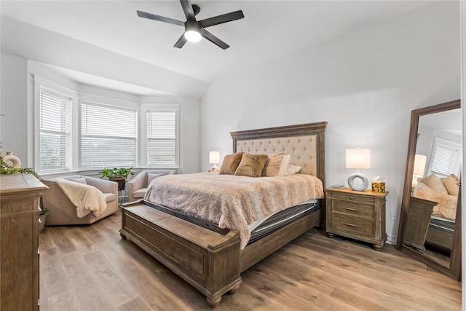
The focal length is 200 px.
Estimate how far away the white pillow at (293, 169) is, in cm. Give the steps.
Opposite edges: (286, 170), (301, 168)
Physical size ≈ 26.1 cm
Size in the image = √((301 − 286)² + (170 − 168)²) = 15 px
Depth = focal length × physical size ÷ size in the image = 200 × 26.1 ÷ 15 = 348.0 cm
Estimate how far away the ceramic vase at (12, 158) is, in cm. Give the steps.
Opposite edges: (5, 153), (21, 167)
Physical size ≈ 25.1 cm
Size in the image = √((21 − 5)² + (167 − 153)²) = 21 px
Depth = focal length × physical size ÷ size in the image = 200 × 25.1 ÷ 21 = 239.0 cm
